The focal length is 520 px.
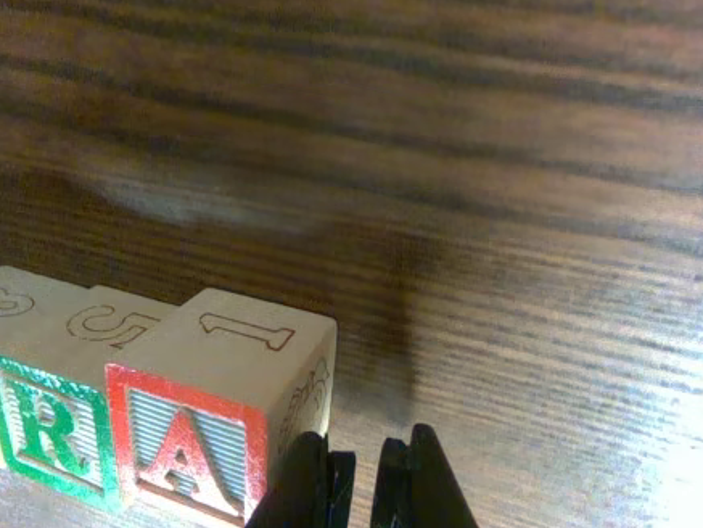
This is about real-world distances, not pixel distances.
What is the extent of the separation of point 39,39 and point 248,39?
1.88 inches

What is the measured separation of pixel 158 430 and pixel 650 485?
0.087m

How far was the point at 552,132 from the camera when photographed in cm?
7.9

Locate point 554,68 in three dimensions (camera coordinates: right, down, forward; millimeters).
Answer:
(29, -28, 76)

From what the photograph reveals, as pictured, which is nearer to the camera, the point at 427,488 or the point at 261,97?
the point at 427,488

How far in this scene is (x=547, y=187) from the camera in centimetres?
8.2

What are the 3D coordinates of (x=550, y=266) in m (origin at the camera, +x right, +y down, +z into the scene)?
(0.032, 0.000, 0.086)

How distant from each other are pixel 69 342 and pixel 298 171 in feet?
0.185

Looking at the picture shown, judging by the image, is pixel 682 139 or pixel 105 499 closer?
pixel 682 139

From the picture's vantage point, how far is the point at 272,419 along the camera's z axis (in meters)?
0.082

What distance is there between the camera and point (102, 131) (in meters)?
0.104

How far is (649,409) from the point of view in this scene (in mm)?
89

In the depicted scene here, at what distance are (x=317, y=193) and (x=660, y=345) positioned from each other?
6.2cm

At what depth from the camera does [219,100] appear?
3.70 inches

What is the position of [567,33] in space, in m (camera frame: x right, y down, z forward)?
(0.030, -0.032, 0.074)

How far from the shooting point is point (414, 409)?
10.4 centimetres

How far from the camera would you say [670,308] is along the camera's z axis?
0.082 meters

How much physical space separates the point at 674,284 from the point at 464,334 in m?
0.033

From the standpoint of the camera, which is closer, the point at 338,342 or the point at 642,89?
the point at 642,89

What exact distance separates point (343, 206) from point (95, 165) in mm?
56

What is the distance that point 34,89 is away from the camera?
10.6cm
